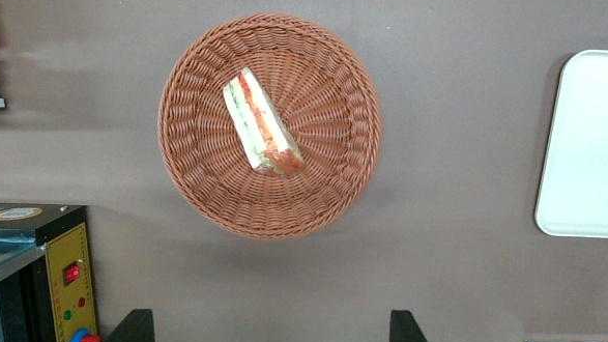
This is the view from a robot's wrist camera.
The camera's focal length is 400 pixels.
**Question:** Should the hand be moved left or right to match up with the round reddish-brown wicker basket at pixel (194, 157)?
**Answer:** left

**Question:** What do the fingertips have to move, sideways, up/down and forward/back, to reach the sandwich? Answer in cm. Roughly is fine. Count right and down and forward as positive.
**Answer:** (-4, -7, +33)

**Question:** How far forward, along the gripper's axis, is the round reddish-brown wicker basket from the tips of the jaws? Answer in cm. Roughly is fine.
**Answer:** 42

